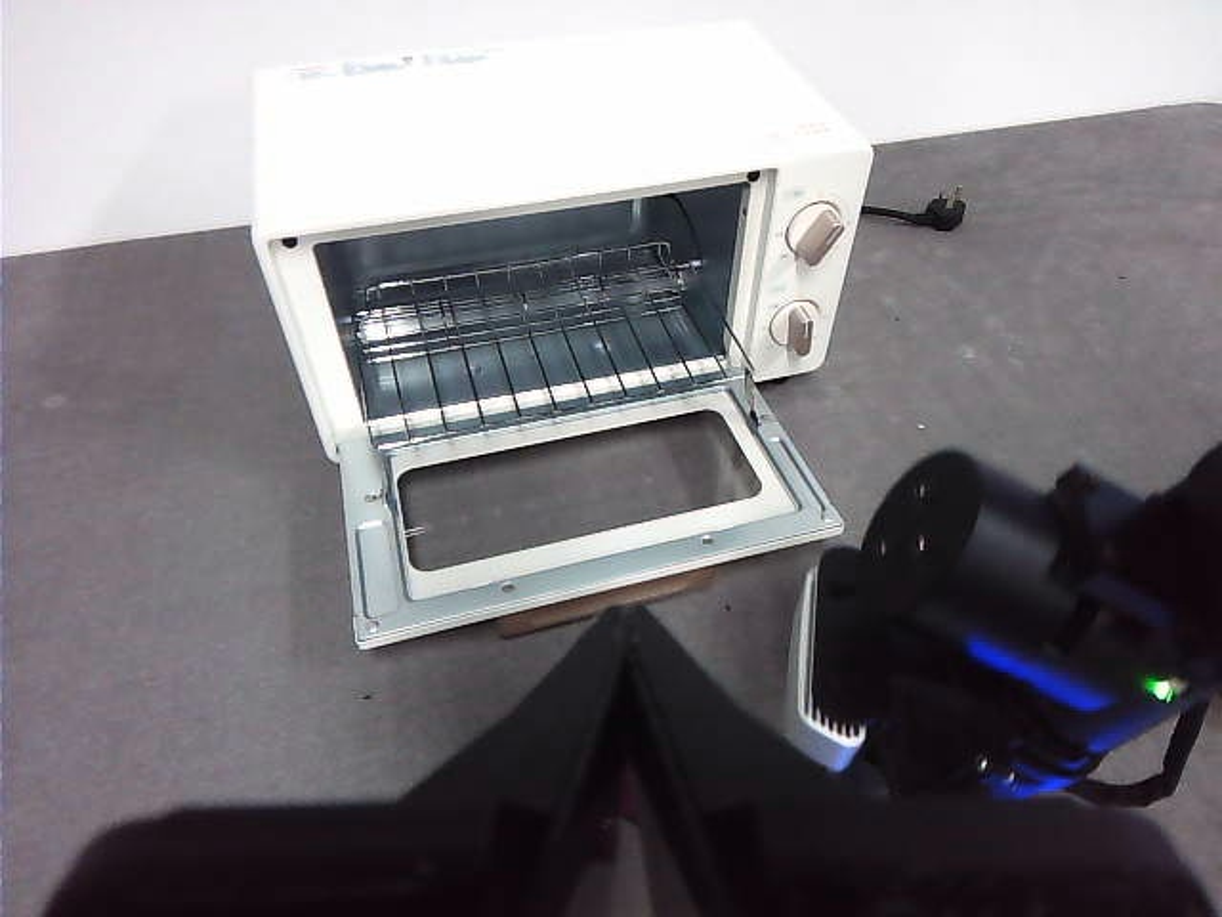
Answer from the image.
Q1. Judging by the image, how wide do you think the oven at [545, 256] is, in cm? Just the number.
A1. 35.3

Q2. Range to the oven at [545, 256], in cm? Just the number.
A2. 70.9

